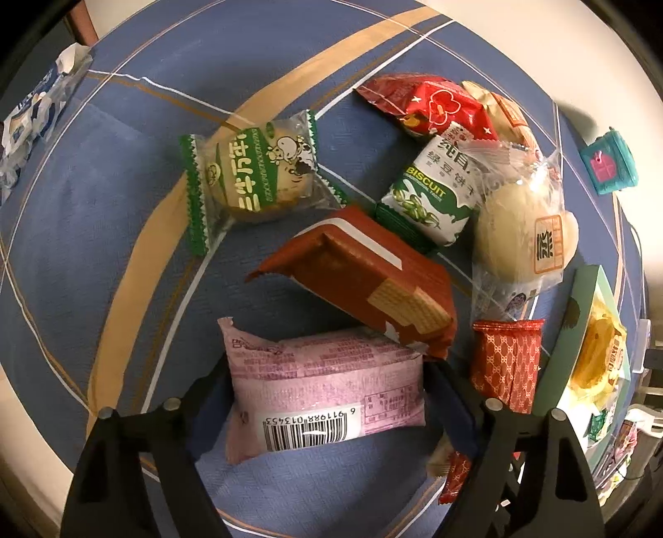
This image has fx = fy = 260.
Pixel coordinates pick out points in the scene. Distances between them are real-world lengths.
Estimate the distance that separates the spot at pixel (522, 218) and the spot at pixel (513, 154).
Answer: 1.3 inches.
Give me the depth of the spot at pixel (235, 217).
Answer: 4.4 inches.
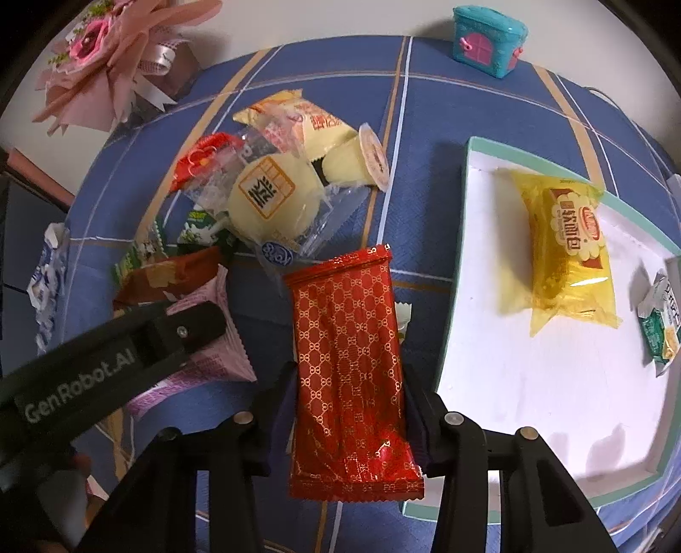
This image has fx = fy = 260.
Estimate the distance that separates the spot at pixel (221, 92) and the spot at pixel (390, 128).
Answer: 10.5 inches.
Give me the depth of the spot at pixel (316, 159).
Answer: 6.2 inches.
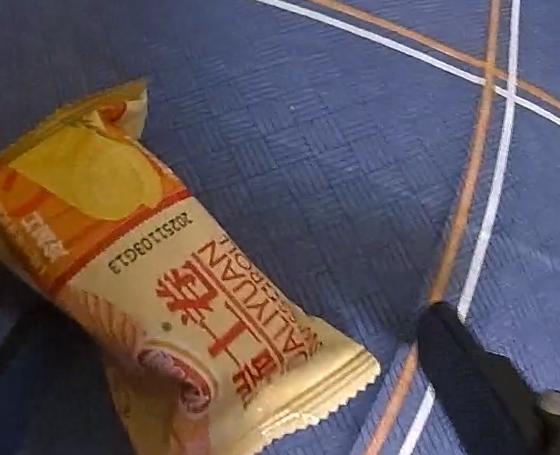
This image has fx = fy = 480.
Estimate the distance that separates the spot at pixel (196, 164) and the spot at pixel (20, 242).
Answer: 2.3 inches.
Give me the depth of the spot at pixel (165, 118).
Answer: 5.4 inches.
